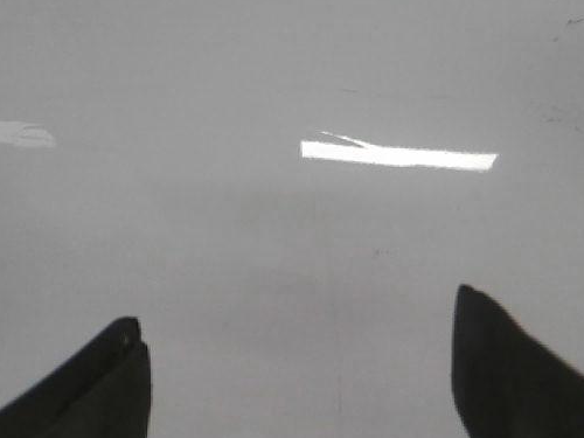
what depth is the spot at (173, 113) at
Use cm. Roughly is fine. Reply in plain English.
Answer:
Depth: 36cm.
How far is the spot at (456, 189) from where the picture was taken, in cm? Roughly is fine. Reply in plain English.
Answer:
Maybe 35cm.
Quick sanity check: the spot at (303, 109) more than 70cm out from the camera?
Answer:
Nope
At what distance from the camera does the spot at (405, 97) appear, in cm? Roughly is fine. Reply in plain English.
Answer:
35cm from the camera.
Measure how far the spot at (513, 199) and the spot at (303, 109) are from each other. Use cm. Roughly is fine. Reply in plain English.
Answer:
Somewhere around 14cm.
